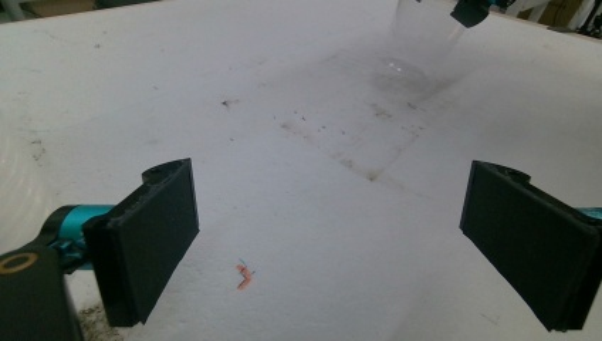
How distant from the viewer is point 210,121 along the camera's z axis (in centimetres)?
20.6

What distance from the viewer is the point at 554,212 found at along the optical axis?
0.067 metres

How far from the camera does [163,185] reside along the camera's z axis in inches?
3.04

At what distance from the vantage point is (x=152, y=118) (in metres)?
0.203

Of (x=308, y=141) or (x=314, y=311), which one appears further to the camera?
(x=308, y=141)

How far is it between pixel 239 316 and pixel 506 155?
0.201 meters

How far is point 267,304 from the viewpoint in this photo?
120 millimetres

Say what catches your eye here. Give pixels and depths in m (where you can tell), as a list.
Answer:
- held cup [418, 34]
- small orange scrap [244, 277]: 0.128 m

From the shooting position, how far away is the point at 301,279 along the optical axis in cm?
13.0

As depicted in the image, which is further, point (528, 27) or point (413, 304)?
point (528, 27)

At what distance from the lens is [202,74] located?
25.4 cm

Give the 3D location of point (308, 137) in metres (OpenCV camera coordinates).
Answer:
(0.005, -0.022, 0.203)

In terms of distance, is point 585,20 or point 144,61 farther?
point 585,20

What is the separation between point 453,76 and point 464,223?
25.0 cm

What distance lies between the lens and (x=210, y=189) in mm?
162

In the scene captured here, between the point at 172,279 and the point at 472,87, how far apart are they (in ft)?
0.965

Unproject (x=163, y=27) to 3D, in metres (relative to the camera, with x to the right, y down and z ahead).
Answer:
(-0.145, -0.151, 0.323)

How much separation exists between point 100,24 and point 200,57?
5.10 inches
